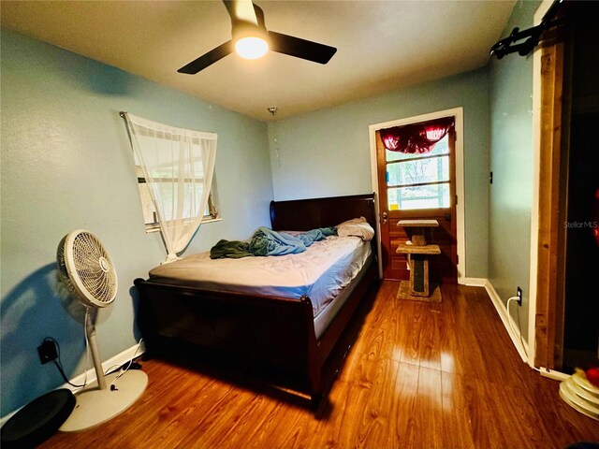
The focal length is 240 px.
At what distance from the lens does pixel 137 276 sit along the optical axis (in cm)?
213

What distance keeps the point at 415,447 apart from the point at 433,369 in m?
0.61

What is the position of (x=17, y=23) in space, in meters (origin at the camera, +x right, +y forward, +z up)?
(-1.75, 1.50, 1.24)

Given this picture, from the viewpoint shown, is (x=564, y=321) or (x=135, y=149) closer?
(x=564, y=321)

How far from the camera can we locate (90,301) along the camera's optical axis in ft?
4.58

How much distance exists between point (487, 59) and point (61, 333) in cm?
435

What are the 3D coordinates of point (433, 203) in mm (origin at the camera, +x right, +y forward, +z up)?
(1678, 3025, 263)

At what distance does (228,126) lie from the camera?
315cm

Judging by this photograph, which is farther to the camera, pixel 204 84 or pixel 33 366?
pixel 204 84

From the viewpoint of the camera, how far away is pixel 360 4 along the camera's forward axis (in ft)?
5.15

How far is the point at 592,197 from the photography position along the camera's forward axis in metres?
1.34

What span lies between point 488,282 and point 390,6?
2.89 metres

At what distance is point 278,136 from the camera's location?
3.82 meters

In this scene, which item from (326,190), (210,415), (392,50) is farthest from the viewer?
(326,190)

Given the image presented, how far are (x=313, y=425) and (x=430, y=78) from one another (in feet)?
11.3

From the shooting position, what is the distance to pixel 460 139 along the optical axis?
278 centimetres

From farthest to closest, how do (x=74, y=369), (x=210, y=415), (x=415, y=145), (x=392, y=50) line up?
(x=415, y=145) > (x=392, y=50) > (x=74, y=369) > (x=210, y=415)

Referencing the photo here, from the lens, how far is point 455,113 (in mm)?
2773

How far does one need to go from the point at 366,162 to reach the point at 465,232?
4.87 ft

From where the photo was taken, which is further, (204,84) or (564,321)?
(204,84)

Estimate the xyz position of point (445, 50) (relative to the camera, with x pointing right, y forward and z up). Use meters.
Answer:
(1.33, 2.20, 1.58)

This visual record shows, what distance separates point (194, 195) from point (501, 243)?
303cm

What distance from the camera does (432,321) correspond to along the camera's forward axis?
7.22 feet
